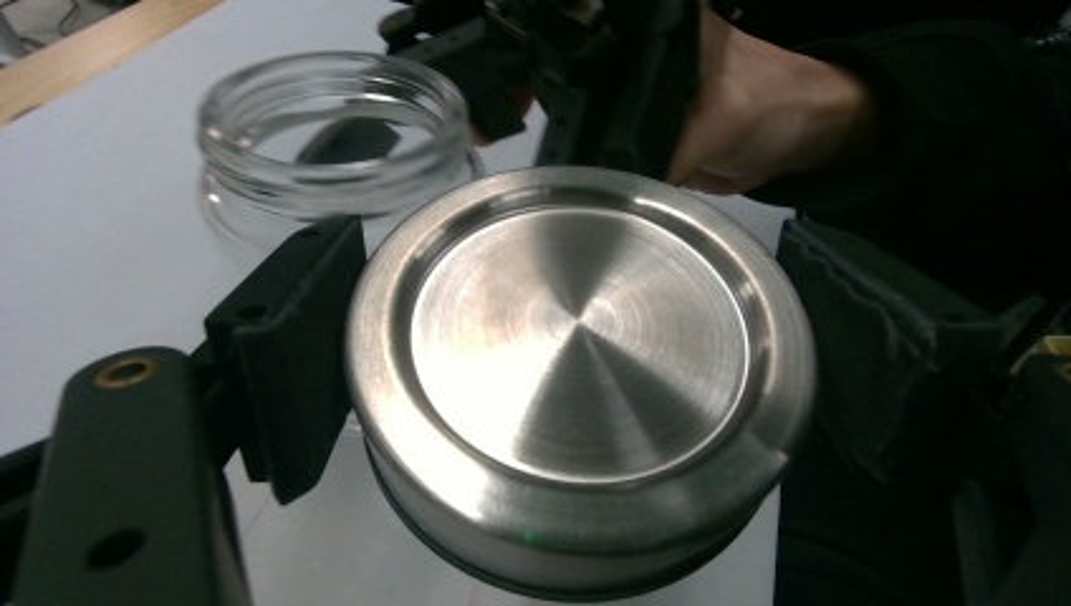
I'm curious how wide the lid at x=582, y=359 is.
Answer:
approx. 2.7 inches
